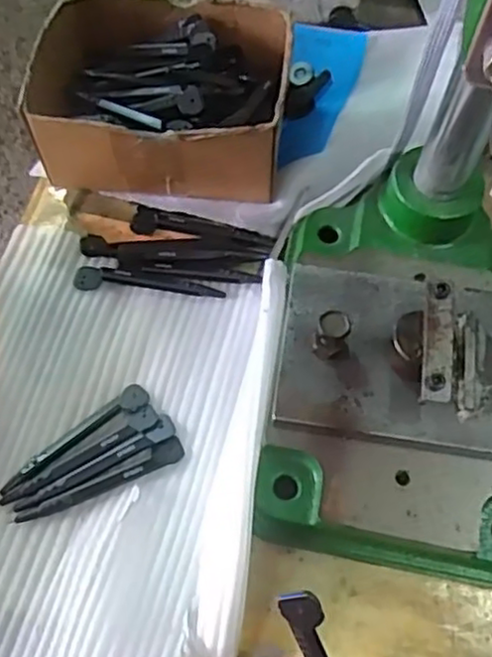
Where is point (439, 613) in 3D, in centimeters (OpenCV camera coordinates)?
(10.4, 15.3, 36.5)

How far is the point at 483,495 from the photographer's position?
1.172 feet

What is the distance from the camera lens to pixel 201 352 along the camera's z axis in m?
0.43

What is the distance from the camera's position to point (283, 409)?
0.36 metres

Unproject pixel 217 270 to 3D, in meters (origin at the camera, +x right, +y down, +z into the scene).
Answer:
(-0.019, -0.038, 0.455)

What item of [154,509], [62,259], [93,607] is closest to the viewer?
[93,607]

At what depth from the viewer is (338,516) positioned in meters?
0.35

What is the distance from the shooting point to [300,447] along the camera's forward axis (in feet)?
1.20

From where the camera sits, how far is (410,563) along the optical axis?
364 millimetres

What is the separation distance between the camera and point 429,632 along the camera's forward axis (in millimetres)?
358

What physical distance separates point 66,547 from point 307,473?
13.6 cm

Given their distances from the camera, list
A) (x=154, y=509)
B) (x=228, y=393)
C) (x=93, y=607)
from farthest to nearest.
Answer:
(x=228, y=393)
(x=154, y=509)
(x=93, y=607)

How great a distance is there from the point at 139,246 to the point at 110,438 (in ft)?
0.43

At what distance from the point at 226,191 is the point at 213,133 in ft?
0.17

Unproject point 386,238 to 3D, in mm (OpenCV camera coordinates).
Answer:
(88, -56, 438)

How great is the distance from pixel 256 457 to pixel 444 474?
0.10 metres

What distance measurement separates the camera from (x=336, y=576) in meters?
0.37

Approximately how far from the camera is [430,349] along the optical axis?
14.05 inches

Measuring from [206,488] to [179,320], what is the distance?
0.11m

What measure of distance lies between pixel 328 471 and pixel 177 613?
10.6 cm

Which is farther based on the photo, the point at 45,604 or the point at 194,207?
the point at 194,207

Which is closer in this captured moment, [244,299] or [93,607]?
[93,607]

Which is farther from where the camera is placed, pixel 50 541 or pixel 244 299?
pixel 244 299
